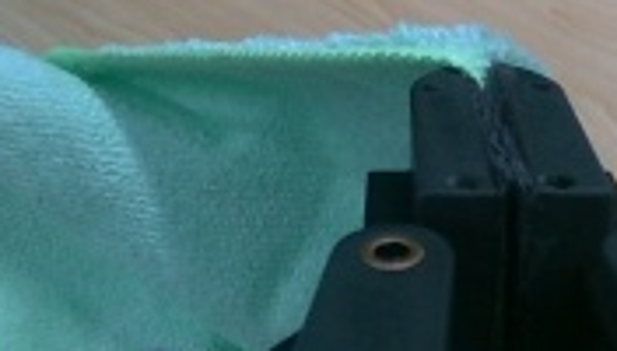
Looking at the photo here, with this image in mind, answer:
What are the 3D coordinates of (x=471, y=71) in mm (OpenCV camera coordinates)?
(25, -16, 115)

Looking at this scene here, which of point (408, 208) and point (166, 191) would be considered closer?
point (408, 208)

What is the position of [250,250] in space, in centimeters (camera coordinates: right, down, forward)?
(-1.3, 1.8, 19.4)

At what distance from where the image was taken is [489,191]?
0.08 meters

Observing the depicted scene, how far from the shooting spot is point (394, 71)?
0.14 metres

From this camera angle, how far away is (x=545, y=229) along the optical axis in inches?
2.99

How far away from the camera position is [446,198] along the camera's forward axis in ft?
0.25

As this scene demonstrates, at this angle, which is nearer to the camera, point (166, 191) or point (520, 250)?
point (520, 250)

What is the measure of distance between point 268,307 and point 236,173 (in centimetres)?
3.7

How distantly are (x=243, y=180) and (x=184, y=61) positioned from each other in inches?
1.27

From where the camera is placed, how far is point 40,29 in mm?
477

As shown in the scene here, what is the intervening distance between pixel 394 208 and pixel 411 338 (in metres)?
0.03

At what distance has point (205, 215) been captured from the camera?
0.19 m

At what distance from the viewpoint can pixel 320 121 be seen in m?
0.17

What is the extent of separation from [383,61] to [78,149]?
0.08 meters

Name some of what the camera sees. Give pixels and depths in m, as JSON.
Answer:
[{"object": "cloth", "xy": [148, 173], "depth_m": 0.187}]

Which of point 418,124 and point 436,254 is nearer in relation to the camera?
point 436,254

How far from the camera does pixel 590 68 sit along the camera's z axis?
1.168 feet
